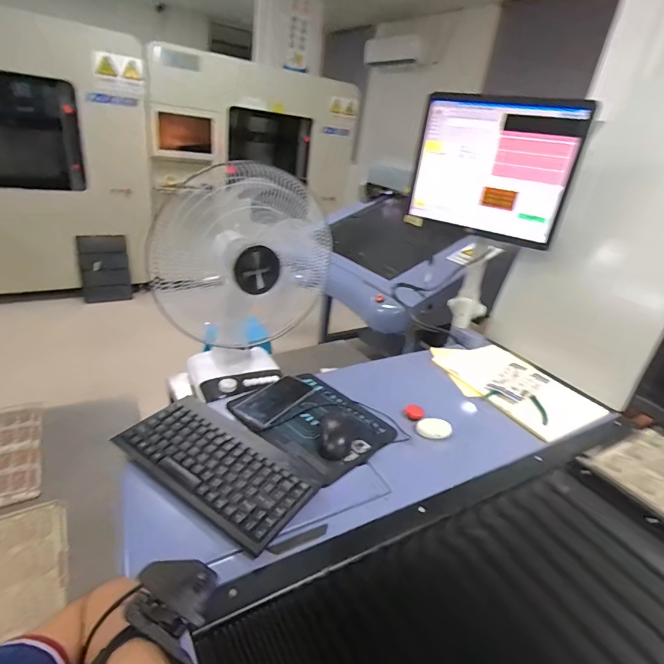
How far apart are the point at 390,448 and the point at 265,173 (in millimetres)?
730

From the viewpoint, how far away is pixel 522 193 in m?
0.934

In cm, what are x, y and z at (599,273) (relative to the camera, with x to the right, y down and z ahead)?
(58.3, -12.9, 89.1)

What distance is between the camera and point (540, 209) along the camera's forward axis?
91.8cm

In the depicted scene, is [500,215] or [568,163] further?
[500,215]

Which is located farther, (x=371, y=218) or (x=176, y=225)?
(x=371, y=218)

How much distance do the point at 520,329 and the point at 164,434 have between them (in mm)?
819

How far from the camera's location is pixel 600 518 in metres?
0.627

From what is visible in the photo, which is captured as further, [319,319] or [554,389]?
[319,319]

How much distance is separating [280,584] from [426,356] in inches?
26.31

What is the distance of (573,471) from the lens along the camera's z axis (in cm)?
70.9

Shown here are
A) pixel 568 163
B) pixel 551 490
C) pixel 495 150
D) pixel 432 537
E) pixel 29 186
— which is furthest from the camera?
pixel 29 186

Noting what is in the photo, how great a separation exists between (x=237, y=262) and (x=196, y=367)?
443 millimetres

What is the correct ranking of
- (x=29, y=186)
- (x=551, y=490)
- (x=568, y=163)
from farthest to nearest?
1. (x=29, y=186)
2. (x=568, y=163)
3. (x=551, y=490)

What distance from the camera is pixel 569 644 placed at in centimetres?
44.9

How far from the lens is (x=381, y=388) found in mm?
898

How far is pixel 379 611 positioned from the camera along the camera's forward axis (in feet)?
1.536

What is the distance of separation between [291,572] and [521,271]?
33.26 inches

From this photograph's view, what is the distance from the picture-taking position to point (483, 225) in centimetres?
100.0

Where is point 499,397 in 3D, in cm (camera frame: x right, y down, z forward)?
(35.5, 13.9, 86.3)

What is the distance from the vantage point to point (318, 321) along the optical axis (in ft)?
8.993

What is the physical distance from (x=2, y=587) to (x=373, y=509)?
631mm

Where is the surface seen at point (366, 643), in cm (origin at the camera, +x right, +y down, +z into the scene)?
(3.7, 33.4, 43.8)
